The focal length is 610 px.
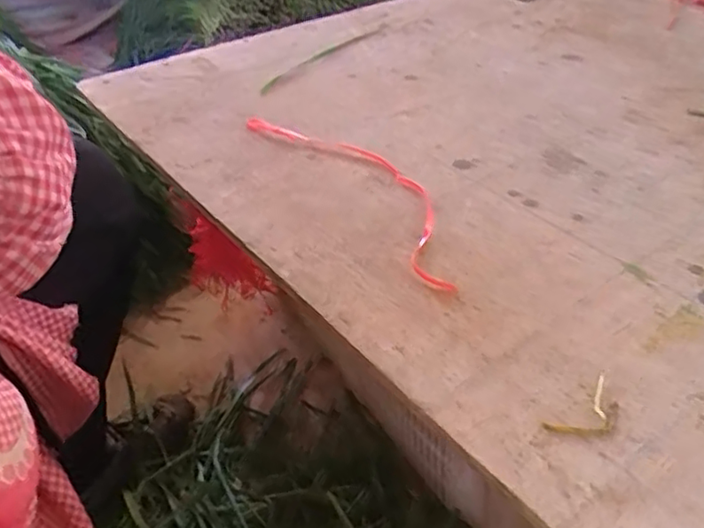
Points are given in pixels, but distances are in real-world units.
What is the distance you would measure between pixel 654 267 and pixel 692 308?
0.046m

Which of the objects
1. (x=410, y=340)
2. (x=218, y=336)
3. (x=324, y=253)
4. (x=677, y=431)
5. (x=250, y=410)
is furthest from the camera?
(x=218, y=336)

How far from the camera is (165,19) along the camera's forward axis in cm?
144.0

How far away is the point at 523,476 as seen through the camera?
0.320 metres

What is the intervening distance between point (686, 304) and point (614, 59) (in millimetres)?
483

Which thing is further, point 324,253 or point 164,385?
point 164,385

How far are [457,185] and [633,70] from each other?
0.358 metres

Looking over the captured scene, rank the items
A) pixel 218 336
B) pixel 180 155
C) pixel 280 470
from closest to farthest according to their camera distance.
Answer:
pixel 180 155, pixel 280 470, pixel 218 336

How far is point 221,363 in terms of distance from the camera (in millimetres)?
893

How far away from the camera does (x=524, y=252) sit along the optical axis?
46.4 centimetres

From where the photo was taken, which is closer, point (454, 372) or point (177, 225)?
point (454, 372)

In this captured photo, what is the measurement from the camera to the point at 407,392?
1.206 feet

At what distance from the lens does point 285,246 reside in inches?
18.71

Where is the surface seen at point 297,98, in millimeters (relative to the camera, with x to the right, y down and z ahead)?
(-62, -187, 693)

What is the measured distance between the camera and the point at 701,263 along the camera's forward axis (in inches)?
17.76

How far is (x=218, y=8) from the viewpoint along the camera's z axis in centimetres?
128.9

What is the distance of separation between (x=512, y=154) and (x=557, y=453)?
0.327 meters

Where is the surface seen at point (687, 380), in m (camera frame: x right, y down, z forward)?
(0.200, 0.069, 0.365)

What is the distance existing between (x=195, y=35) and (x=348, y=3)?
360mm

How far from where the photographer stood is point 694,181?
54.6cm

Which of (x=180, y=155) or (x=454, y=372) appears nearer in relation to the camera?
(x=454, y=372)

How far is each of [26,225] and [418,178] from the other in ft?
1.258

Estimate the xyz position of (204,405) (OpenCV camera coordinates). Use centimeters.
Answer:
(-20.0, 19.1, 82.9)
